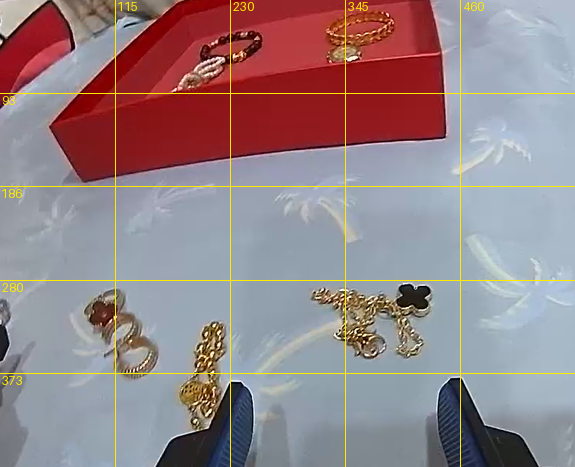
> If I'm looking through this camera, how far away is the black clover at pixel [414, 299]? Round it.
The camera depth at the black clover at pixel [414, 299] is 16 cm.
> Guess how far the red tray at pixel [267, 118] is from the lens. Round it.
Along the camera's viewing axis, the red tray at pixel [267, 118] is 25 cm out.
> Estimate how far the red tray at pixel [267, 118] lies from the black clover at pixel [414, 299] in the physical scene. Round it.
The distance of the black clover at pixel [414, 299] from the red tray at pixel [267, 118] is about 13 cm.
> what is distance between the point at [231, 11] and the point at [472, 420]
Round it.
The segment joining the point at [231, 11] and the point at [472, 420] has a length of 45 cm.
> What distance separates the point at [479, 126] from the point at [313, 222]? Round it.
The distance separating the point at [479, 126] and the point at [313, 222] is roughly 11 cm.
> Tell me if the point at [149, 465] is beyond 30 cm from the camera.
No.
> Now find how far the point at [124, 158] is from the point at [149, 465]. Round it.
The vector from the point at [149, 465] to the point at [124, 158] has a length of 20 cm.
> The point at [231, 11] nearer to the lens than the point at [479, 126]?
No.
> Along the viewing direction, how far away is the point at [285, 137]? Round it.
The camera is separated from the point at [285, 137] by 25 cm.
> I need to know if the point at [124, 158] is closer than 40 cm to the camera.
Yes.
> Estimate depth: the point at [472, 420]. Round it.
The distance from the camera to the point at [472, 420] is 9 cm.
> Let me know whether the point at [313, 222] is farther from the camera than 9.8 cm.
Yes.
